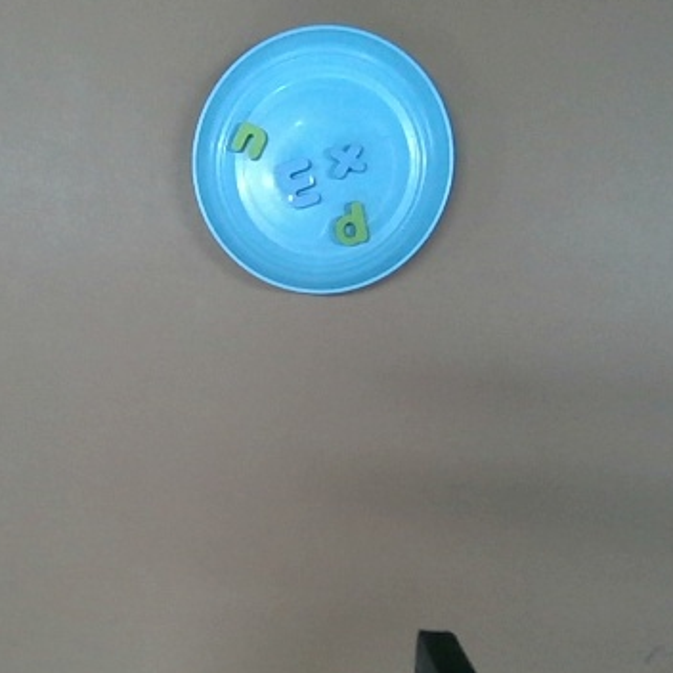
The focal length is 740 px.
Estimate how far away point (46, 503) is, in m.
0.655
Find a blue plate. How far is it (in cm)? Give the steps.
Location: (324, 136)
Opposite edges: (324, 25), (324, 293)
Apparent size = 293 - 25 = 268 px
Real size ≈ 20.0 cm
Depth = focal length × real size / apparent size = 740 × 20.0 / 268 = 55.2 cm
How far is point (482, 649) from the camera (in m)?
0.655
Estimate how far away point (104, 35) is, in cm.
58.3
